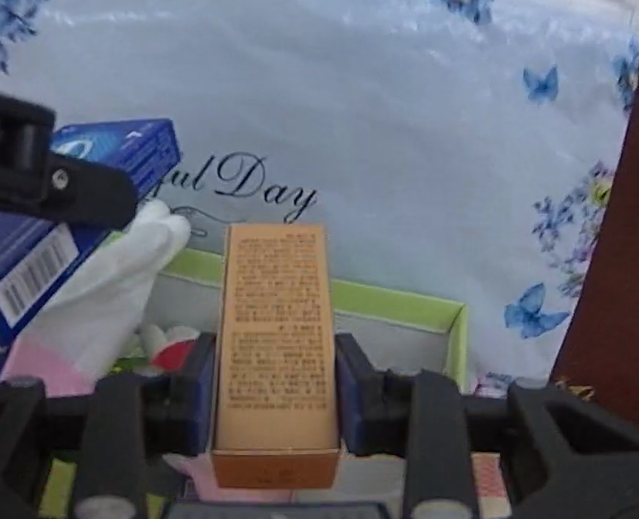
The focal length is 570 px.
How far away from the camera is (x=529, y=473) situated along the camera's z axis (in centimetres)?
7.5

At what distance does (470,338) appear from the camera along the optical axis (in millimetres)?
324

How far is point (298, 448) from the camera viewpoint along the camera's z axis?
115mm

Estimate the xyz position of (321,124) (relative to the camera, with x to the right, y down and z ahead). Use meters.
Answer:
(0.001, -0.067, 0.282)

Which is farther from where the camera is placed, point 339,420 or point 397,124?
point 397,124

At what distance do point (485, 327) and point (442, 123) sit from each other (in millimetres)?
120

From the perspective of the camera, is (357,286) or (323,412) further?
(357,286)

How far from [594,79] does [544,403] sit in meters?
0.215

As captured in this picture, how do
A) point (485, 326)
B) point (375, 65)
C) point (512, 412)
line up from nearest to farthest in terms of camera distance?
point (512, 412)
point (375, 65)
point (485, 326)

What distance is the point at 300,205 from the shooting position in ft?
0.995

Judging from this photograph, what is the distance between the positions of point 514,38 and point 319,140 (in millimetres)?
110

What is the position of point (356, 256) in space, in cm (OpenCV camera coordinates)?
(2.0, -0.1, 31.1)

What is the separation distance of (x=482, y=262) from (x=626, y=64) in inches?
5.03

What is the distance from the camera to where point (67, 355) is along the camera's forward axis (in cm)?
24.8

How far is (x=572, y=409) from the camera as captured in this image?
8.3cm

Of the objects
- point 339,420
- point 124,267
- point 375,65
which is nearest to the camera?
point 339,420

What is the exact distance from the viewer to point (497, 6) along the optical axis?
0.793 feet

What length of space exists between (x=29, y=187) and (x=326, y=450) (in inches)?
3.33

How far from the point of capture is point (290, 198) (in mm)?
303

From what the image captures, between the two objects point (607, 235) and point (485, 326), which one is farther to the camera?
point (485, 326)

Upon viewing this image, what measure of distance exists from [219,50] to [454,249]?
15.9 centimetres

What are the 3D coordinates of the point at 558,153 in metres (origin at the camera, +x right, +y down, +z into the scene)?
(0.119, -0.050, 0.265)

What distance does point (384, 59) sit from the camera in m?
0.261
